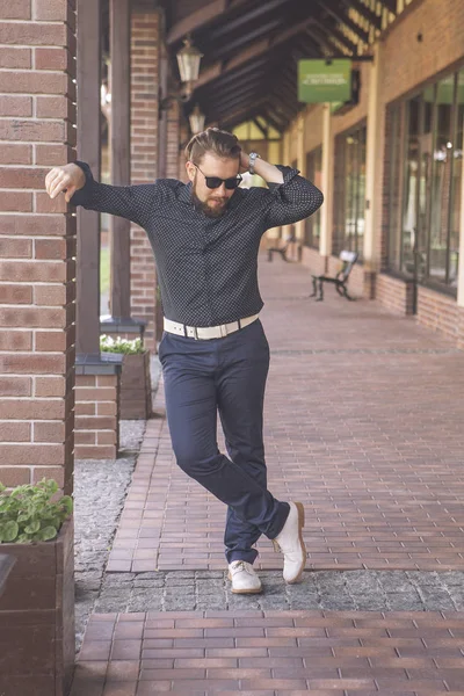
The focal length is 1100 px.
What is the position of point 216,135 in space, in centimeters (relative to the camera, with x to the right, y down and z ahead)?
(-6, -76, 391)

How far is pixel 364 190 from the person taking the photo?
20.7 metres

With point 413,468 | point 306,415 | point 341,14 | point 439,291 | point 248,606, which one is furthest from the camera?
point 341,14

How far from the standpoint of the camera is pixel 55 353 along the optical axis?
3785 millimetres

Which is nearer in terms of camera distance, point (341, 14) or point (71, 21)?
point (71, 21)

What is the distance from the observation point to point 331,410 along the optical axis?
333 inches

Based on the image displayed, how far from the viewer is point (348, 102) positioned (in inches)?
797

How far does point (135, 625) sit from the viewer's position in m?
3.91

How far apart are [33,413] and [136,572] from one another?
1034 millimetres

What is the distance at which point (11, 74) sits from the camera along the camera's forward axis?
368cm

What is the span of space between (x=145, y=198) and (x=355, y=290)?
17312 millimetres

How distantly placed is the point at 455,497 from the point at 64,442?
2700mm

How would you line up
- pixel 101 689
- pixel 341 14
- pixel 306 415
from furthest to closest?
pixel 341 14, pixel 306 415, pixel 101 689

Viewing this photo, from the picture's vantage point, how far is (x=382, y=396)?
9078 mm

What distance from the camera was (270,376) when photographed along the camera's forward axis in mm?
10234

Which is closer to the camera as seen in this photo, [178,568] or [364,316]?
[178,568]

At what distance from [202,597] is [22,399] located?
107cm

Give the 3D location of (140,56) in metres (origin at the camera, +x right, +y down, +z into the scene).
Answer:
(-0.96, -3.07, 11.57)

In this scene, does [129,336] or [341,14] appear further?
[341,14]

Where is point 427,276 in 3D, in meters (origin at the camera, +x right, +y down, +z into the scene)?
(2.72, -0.99, 15.34)

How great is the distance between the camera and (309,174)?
107 feet

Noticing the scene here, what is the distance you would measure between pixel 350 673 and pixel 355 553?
129cm

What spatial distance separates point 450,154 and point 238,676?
11.3 m
